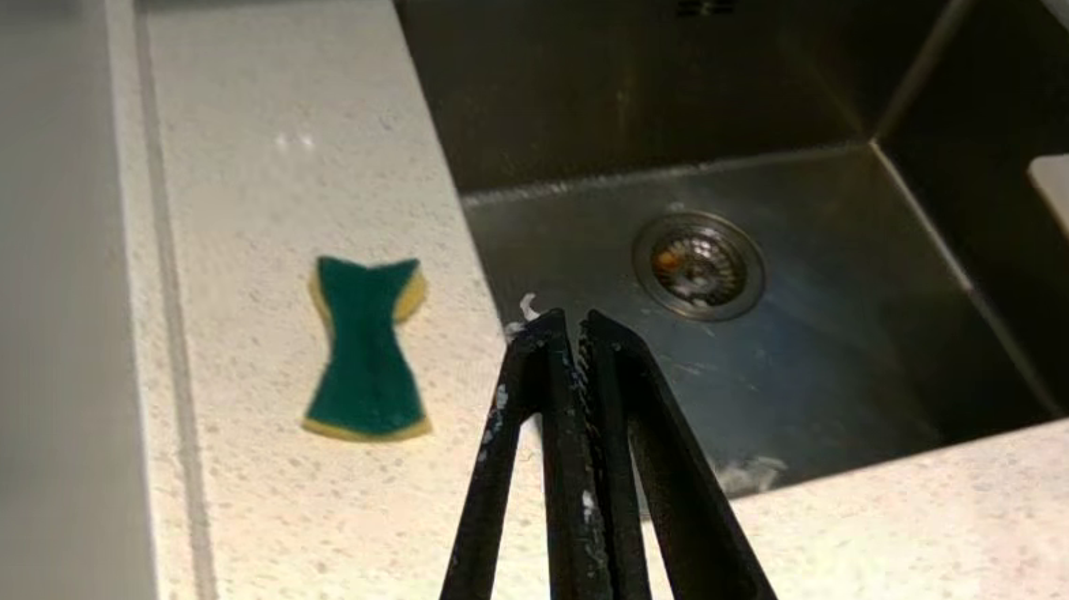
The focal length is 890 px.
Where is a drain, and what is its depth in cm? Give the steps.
Position in the image: (693, 255)
Endpoints: (635, 266), (761, 266)
Size in pixels = 761 − 635 = 126 px
Physical size ≈ 11.1 cm
Distance = focal length × physical size / size in pixels = 890 × 11.1 / 126 = 78.4 cm
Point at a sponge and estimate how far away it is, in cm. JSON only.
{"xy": [367, 408], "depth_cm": 39.5}
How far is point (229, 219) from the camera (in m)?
0.44
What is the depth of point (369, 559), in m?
0.36
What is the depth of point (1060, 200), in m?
0.53
